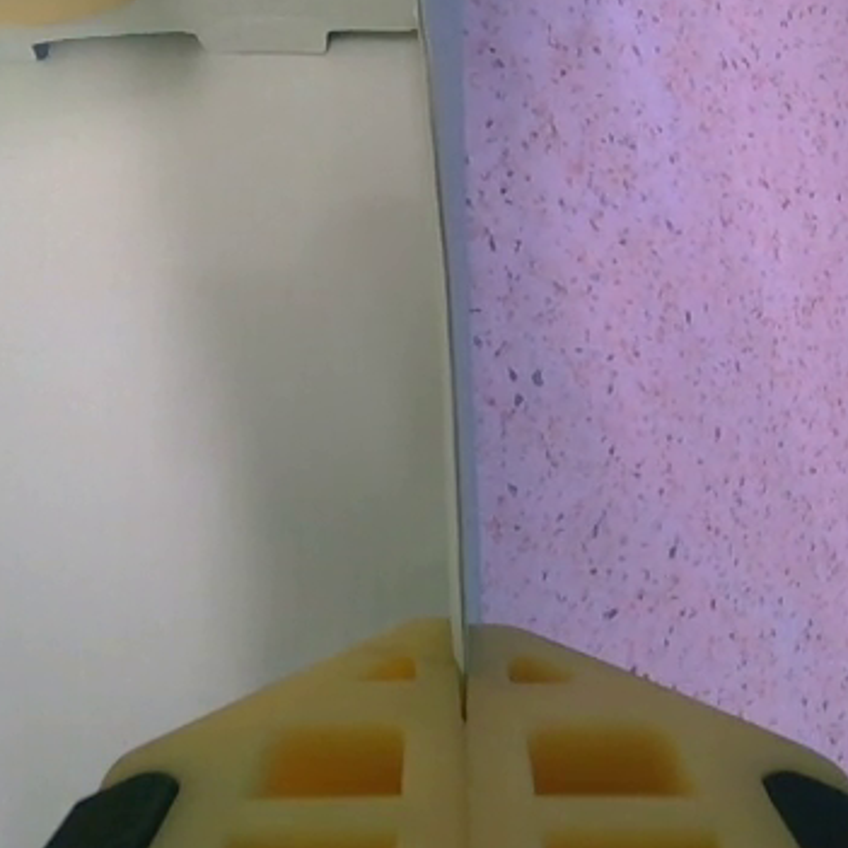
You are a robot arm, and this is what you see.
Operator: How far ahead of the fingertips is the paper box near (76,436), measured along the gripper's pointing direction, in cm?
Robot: 7.8 centimeters
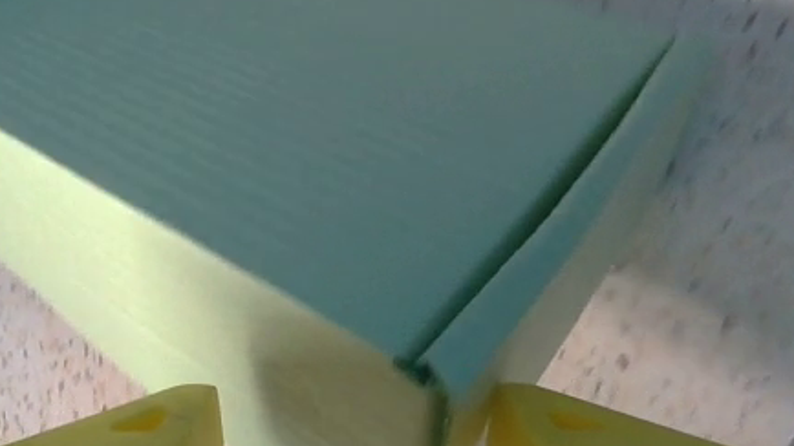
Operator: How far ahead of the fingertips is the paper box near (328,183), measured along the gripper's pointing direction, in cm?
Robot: 1.9 centimeters
